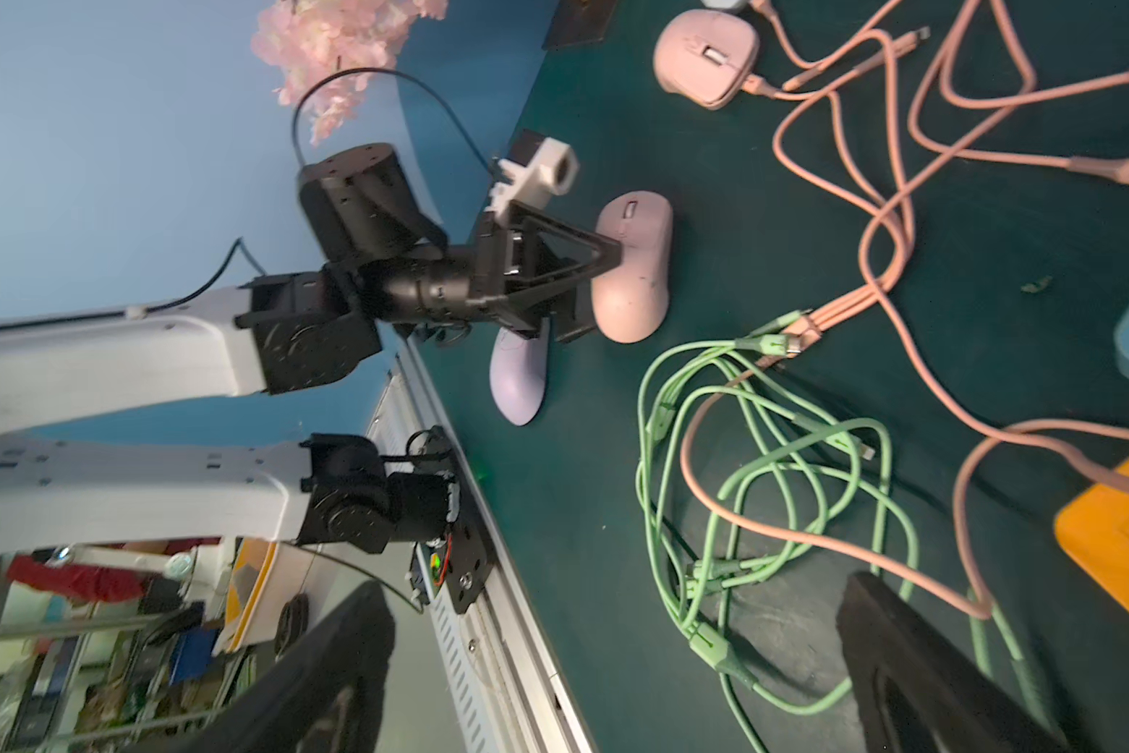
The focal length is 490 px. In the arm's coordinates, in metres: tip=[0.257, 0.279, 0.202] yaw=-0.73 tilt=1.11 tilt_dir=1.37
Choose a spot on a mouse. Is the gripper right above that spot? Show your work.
Mouse: at (629, 292)
Where the gripper would land: (910, 592)
Gap right in the image ≈ -0.135 m
Gap up in the image ≈ 0.181 m
Image right, in the arm's axes = (cos(yaw), sin(yaw)) = (cos(-0.73), sin(-0.73)) = (0.745, -0.667)
Image up, in the arm's axes = (-sin(yaw), cos(yaw)) = (0.667, 0.745)
Move = gap right * image right + gap up * image up = -0.135 * (0.745, -0.667) + 0.181 * (0.667, 0.745) = (0.020, 0.225) m
Goal = tip + move = (0.257, 0.279) + (0.020, 0.225) = (0.277, 0.504) m
Length of the move = sqrt(0.020^2 + 0.225^2) = 0.226 m
Lined up (within 0.02 m)? 0.226 >= 0.02, so no
